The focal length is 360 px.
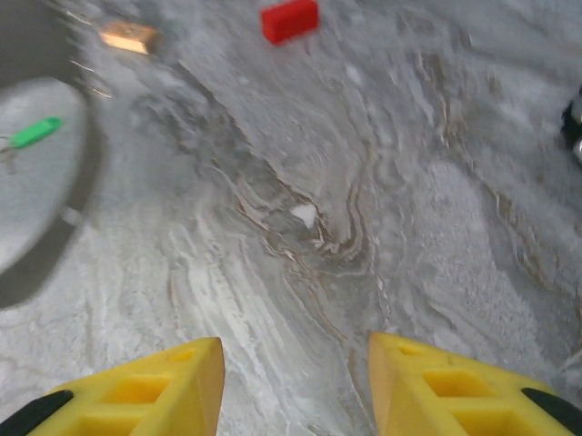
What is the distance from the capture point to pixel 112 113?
0.352m

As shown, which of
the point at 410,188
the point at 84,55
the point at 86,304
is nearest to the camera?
the point at 86,304

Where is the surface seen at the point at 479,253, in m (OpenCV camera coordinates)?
(0.133, 0.025, 0.250)

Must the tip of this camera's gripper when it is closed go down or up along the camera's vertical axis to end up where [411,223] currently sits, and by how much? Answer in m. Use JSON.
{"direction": "up", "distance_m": 0.031}

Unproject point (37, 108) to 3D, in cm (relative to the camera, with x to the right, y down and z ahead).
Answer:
(-26.3, -11.4, 36.3)

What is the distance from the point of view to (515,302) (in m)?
0.229

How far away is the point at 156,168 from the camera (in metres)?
0.309

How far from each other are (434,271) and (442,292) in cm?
1.6

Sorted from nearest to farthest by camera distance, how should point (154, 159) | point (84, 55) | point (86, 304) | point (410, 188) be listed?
point (86, 304) < point (410, 188) < point (154, 159) < point (84, 55)

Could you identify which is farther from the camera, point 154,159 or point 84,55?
point 84,55

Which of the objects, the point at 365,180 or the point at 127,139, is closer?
the point at 365,180

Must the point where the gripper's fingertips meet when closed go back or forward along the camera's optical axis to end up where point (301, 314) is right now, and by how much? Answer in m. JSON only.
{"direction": "forward", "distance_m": 0.140}

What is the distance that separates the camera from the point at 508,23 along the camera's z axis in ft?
1.323

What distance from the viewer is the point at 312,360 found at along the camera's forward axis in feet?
0.712

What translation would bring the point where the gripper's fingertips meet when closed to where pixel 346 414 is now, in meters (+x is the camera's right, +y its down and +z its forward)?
(0.029, 0.076, 0.107)

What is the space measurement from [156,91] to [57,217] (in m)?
0.163

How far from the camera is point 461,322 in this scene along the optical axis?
0.737ft

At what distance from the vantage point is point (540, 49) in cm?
37.4

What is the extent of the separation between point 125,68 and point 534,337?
0.448 m

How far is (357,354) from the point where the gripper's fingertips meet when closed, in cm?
13.9

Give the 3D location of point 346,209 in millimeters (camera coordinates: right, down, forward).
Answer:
(42, -7, 276)

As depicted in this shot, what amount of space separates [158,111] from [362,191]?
0.711 feet

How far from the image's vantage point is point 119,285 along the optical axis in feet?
0.822

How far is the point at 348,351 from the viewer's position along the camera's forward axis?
0.219 m

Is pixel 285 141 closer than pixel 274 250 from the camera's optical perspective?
No

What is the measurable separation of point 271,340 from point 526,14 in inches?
18.39

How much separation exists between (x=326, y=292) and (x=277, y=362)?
0.055 metres
